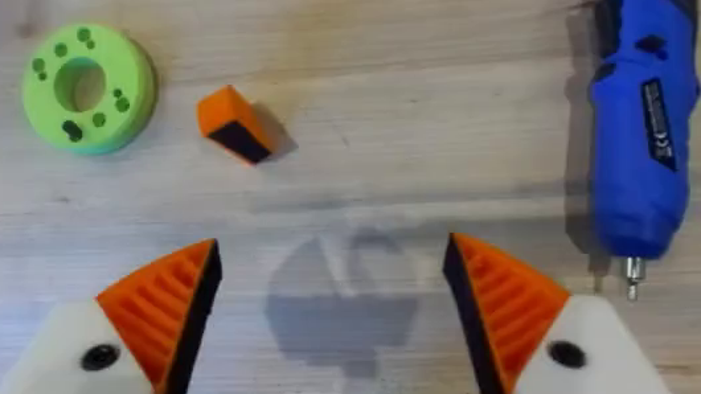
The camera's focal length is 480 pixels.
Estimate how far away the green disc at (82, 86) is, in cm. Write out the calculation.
Physical size ≈ 9.2 cm
Edge pixels: (30, 60), (147, 119)
Apparent size = √((147 - 30)² + (119 - 60)²) = 131 px
Depth = focal length · physical size / apparent size = 480 · 9.2 / 131 = 33.7 cm
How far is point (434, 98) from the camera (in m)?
0.315
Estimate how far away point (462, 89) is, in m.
0.313
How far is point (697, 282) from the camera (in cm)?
28.9
